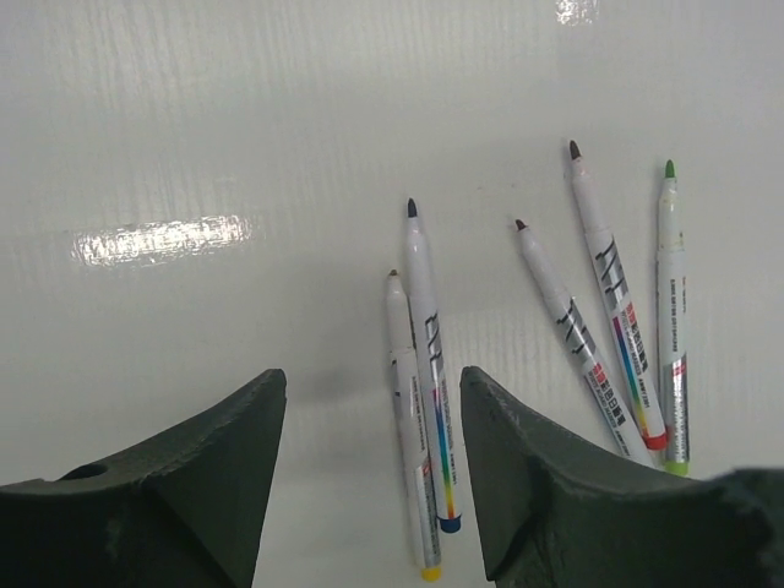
(1) Does the white pen near (600, 239) lie closer than 7 inches to the tips of the claw?
Solution: yes
(2) From the wrist camera view, is the blue cap on the gripper's left side?
Solution: no
